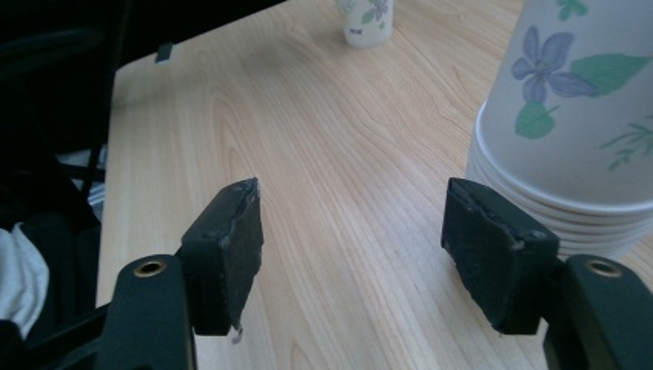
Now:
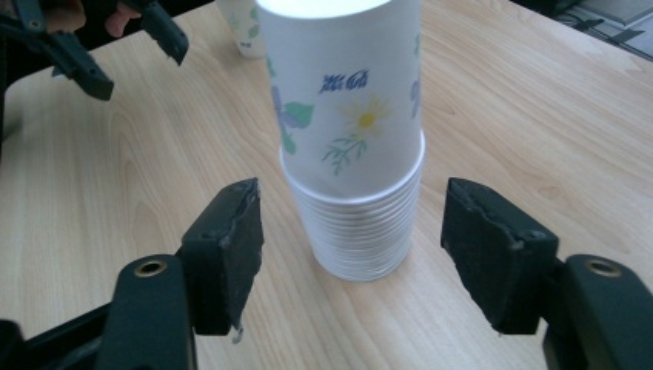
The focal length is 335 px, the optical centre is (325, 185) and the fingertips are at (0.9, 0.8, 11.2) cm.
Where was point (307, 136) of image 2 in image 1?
[595, 109]
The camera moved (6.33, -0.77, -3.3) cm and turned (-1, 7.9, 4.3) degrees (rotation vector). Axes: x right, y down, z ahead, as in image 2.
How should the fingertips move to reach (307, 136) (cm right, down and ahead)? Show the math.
Match in image 1: (595, 109)
Lens distortion: small
Corrected for the turn = (595, 109) rotated by (1, -7.9, -4.3) degrees = (521, 93)
Disparity in x = 521 - 307 = 214 px
Pixels from centre = 521 - 325 = 196 px
Depth = (focal length * move right - pixels from centre * move ahead) / disparity = (335 * 6.33 - 196 * (-3.3)) / 214 = (2120.55 - (-646.8)) / 214 = 2767.35 / 214 = 12.9 cm
Right of the camera = (x - centre x) * depth / focal length = (307 - 325) * 12.9 / 335 = -0.7 cm
Down from the camera = (y - centre y) * depth / focal length = (136 - 185) * 12.9 / 335 = -1.9 cm
From the fingertips = (right, down, depth) - fingertips = (-0.7, -1.9, 12.9) - (0.9, 0.8, 11.2) = (-1.6, -2.7, 1.7) cm
Between the fingers? no
